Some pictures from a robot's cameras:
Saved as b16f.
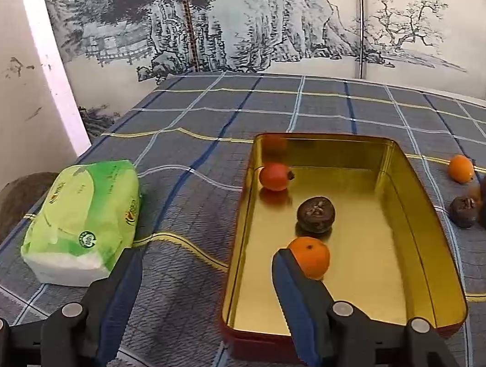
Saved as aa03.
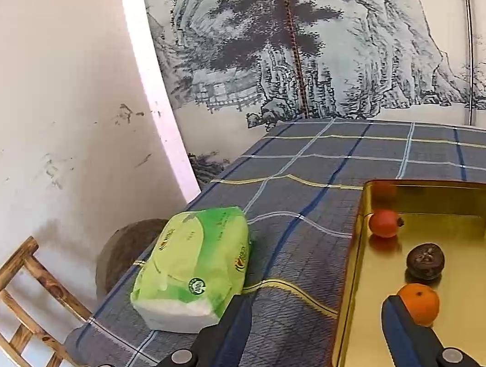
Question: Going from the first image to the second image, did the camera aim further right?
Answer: no

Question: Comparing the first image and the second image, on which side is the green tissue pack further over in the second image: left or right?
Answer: right

